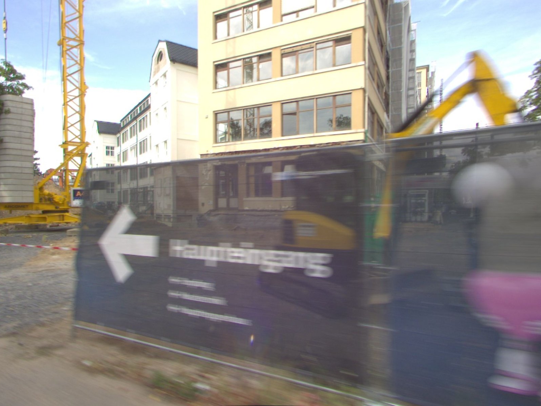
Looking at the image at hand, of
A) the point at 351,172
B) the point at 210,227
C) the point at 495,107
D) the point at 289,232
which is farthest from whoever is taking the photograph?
the point at 495,107

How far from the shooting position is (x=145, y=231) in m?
3.45

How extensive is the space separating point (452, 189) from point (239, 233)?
167 cm

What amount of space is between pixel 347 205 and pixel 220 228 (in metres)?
1.16

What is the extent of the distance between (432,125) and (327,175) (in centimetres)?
303

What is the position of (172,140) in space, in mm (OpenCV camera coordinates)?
(-11119, -6846, 37570)

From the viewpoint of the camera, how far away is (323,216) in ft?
8.58

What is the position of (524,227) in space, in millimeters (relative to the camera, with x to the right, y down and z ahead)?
(1520, 141, 2036)

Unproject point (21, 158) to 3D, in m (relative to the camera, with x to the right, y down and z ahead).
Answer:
(-12.27, -2.12, 16.02)

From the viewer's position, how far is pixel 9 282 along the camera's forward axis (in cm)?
687

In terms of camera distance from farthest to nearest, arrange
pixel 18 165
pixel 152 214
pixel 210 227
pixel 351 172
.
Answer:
pixel 18 165 > pixel 152 214 > pixel 210 227 > pixel 351 172

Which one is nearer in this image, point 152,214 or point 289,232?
point 289,232

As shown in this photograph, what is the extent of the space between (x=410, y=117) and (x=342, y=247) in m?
3.33

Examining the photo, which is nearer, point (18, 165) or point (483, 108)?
point (483, 108)

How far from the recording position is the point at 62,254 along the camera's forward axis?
420 inches

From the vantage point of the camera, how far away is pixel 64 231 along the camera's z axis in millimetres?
17338

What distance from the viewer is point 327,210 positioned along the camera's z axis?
8.55 feet

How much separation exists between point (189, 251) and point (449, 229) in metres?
2.19

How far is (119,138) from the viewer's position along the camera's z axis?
7575 centimetres

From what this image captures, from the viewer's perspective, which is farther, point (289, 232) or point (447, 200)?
point (289, 232)

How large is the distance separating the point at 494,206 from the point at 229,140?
25.3 meters

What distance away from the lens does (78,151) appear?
59.8 ft

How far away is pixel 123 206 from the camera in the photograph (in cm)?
358
